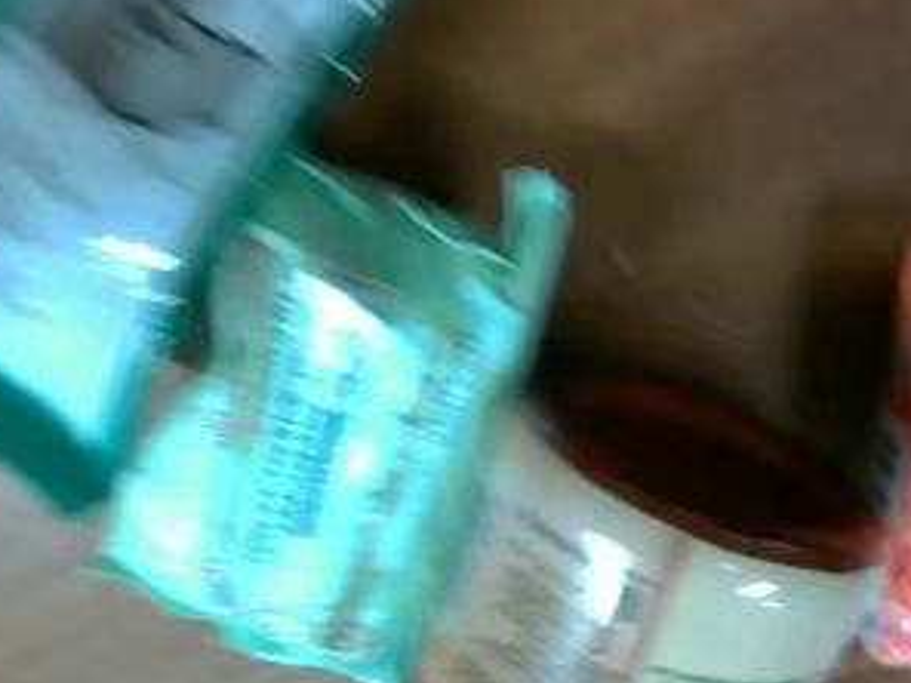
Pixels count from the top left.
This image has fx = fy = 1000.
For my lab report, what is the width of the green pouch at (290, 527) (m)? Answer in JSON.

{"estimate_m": 0.052}

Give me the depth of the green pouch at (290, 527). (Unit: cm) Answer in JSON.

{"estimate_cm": 18.7}

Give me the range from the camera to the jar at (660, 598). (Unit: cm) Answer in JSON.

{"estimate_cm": 14.7}

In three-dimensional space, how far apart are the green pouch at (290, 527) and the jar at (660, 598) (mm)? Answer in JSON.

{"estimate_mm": 69}

